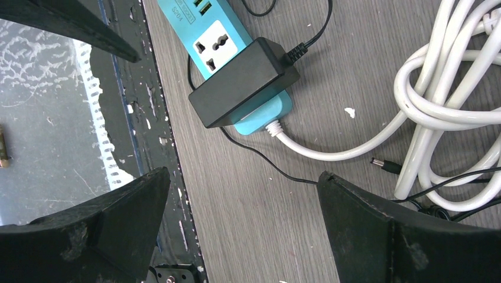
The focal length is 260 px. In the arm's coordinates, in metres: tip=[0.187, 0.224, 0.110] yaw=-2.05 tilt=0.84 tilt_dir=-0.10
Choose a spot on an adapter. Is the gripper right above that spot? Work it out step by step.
Adapter: pixel (234, 92)
Where the gripper would land: (284, 152)
Error right in the image ≈ -0.016 m
Error up in the image ≈ 0.050 m
Image right, in the arm's axes = (cos(yaw), sin(yaw)) = (cos(-2.05), sin(-2.05)) = (-0.461, -0.887)
Image up, in the arm's axes = (-sin(yaw), cos(yaw)) = (0.887, -0.461)
Move = error right × image right + error up × image up = -0.016 × (-0.461, -0.887) + 0.050 × (0.887, -0.461) = (0.052, -0.009) m
New position = tip + move = (0.187, 0.224) + (0.052, -0.009) = (0.239, 0.215) m
Length of the move = √(0.052² + (-0.009)²) = 0.053 m
Lined up (within 0.02 m)? 0.053 ≥ 0.02, so no
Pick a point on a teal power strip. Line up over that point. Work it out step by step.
Teal power strip: pixel (212, 35)
Where the gripper would land: (284, 152)
Error right in the image ≈ -0.055 m
Error up in the image ≈ 0.104 m
Image right, in the arm's axes = (cos(yaw), sin(yaw)) = (cos(-2.05), sin(-2.05)) = (-0.461, -0.887)
Image up, in the arm's axes = (-sin(yaw), cos(yaw)) = (0.887, -0.461)
Move = error right × image right + error up × image up = -0.055 × (-0.461, -0.887) + 0.104 × (0.887, -0.461) = (0.118, 0.001) m
New position = tip + move = (0.187, 0.224) + (0.118, 0.001) = (0.305, 0.225) m
Length of the move = √(0.118² + 0.001²) = 0.118 m
Already lined up (within 0.02 m)? 0.118 ≥ 0.02, so no
